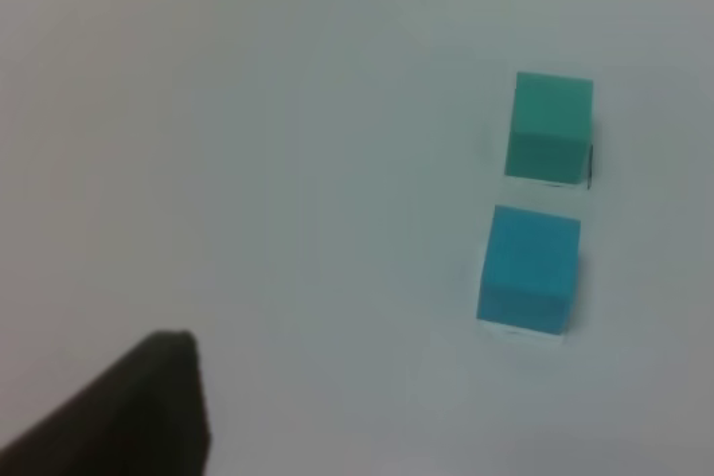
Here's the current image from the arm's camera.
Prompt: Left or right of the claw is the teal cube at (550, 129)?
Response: To center on the teal cube at (550, 129), the arm must translate right.

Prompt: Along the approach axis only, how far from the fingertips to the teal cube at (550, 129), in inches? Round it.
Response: Projected onto the approach axis, the distance from the fingertips to the teal cube at (550, 129) comes to 11 inches.

